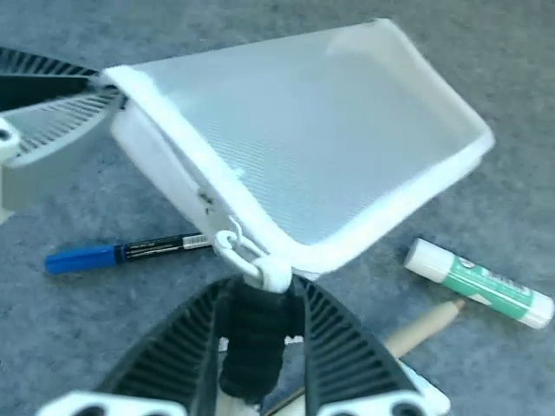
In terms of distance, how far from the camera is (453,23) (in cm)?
31.1

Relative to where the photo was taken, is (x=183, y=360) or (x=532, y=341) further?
(x=532, y=341)

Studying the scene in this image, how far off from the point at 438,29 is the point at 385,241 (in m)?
0.182

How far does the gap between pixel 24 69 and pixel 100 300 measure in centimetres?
13.0

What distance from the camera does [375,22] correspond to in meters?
0.304

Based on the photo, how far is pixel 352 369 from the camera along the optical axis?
0.085 metres

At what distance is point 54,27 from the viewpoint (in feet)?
0.948

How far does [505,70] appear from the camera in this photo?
297 millimetres

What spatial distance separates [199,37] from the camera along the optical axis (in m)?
0.294

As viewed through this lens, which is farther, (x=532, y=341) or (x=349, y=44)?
(x=349, y=44)

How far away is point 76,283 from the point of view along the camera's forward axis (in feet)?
0.749

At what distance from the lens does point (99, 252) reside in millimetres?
225

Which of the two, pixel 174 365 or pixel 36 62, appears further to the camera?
pixel 36 62

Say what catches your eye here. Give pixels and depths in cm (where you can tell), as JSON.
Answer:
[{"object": "green-and-white glue stick", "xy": [481, 284], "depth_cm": 22.1}, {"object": "wooden pencil", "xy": [425, 328], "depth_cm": 21.2}, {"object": "pouch", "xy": [321, 147]}, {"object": "blue marker", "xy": [122, 253], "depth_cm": 22.9}]

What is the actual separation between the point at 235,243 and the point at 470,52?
0.267 meters

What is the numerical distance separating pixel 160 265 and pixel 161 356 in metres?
0.156

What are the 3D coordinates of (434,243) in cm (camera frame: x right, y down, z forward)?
(9.2, 2.2, 24.6)

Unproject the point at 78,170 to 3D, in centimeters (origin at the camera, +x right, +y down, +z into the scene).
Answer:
(-13.5, -2.5, 25.3)
